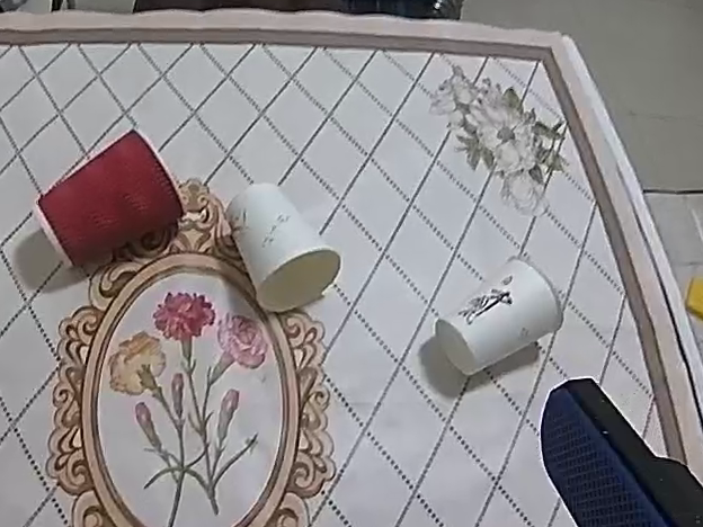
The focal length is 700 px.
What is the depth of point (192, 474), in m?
0.482
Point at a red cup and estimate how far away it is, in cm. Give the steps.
Location: (122, 195)
Opposite edges: (50, 241), (165, 170)
Size in pixels = sqrt((165 - 50)^2 + (241 - 170)^2) = 135 px
Real size ≈ 10.8 cm
Distance from the camera = focal length * real size / size in pixels = 700 * 10.8 / 135 = 56.0 cm
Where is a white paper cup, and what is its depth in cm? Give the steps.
Location: (291, 266)
Opposite edges: (233, 200), (316, 298)
Size in pixels = sqrt((316 - 233)^2 + (298 - 200)^2) = 128 px
Real size ≈ 10.5 cm
Distance from the camera = focal length * real size / size in pixels = 700 * 10.5 / 128 = 57.4 cm
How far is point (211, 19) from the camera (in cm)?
77.8
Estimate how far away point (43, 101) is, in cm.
69.4
